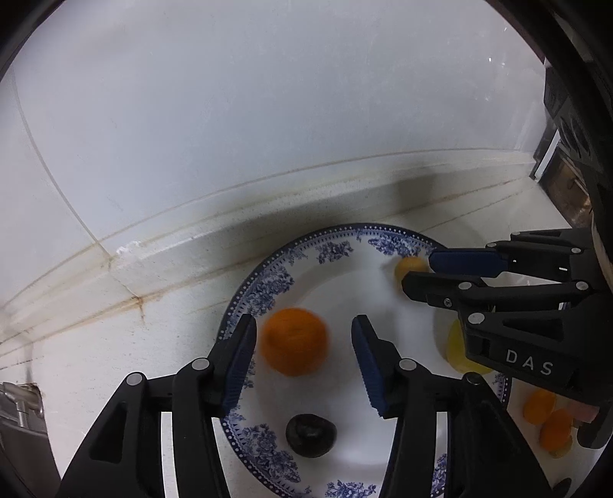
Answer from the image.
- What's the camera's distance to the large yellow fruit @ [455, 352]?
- approx. 11.7 cm
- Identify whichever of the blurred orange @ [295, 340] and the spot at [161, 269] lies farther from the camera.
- the spot at [161, 269]
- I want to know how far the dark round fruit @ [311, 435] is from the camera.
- approx. 9.8 cm
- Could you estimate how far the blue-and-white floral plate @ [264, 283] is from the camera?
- approx. 16.3 cm
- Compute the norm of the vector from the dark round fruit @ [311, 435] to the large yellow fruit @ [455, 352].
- approx. 9.9 cm
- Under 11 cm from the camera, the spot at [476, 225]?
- no
